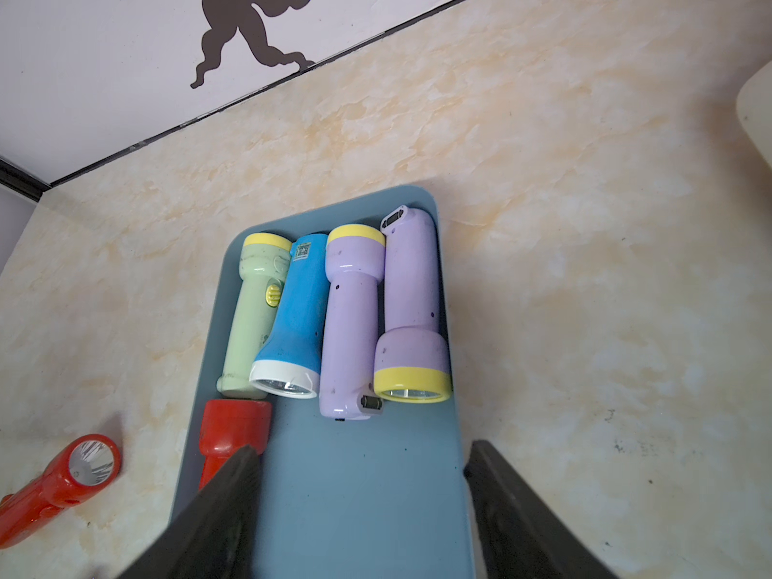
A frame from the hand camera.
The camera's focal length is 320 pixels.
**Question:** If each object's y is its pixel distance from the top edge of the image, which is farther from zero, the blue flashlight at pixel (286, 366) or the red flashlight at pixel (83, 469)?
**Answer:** the red flashlight

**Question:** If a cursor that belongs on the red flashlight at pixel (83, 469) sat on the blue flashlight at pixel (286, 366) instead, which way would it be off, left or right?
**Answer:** right

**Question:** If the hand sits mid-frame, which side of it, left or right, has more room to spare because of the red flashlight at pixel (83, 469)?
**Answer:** right

